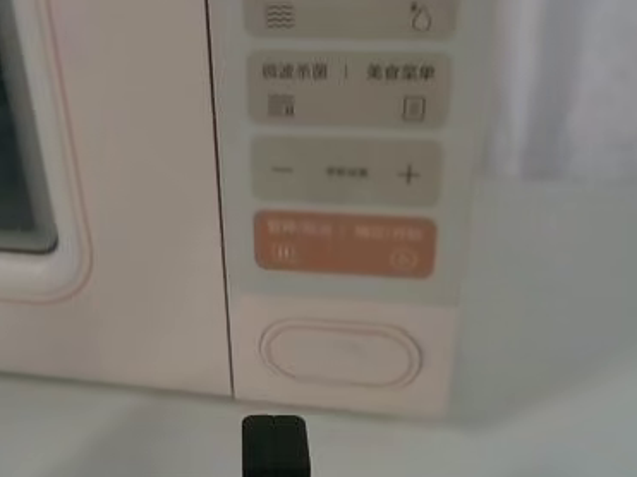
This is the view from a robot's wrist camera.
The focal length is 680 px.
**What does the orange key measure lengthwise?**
I'd guess 58 mm.

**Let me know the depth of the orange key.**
220 mm.

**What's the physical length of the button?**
It's about 57 mm long.

